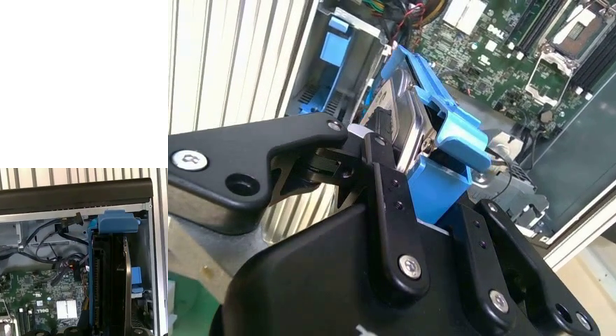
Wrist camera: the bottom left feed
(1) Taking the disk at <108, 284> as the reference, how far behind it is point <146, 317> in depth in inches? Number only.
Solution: 8.3
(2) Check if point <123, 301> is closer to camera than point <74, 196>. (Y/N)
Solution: Y.
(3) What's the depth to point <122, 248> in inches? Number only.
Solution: 4.3
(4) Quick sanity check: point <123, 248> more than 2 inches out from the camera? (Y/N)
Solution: Y.
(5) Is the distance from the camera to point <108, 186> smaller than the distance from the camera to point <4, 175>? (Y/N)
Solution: Y.
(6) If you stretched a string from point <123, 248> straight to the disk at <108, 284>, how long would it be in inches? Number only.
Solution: 0.8
